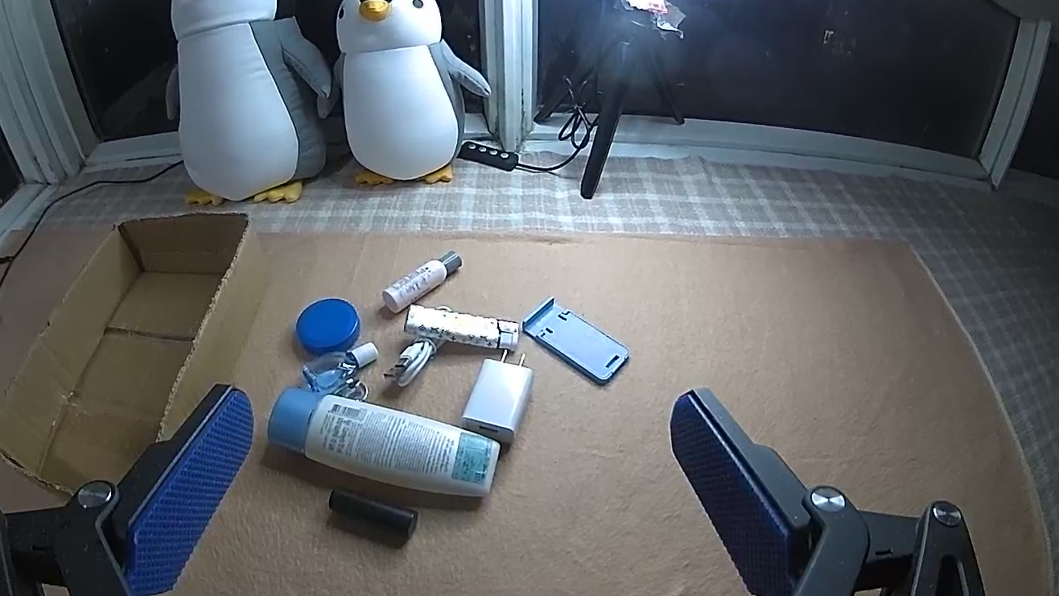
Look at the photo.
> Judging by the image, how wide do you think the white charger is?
Approx. 3.7 cm.
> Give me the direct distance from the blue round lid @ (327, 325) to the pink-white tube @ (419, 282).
Approx. 8.0 cm.
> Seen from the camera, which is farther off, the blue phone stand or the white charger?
The blue phone stand.
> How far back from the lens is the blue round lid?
Approx. 36.6 cm.
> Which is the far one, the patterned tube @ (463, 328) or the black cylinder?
The patterned tube.
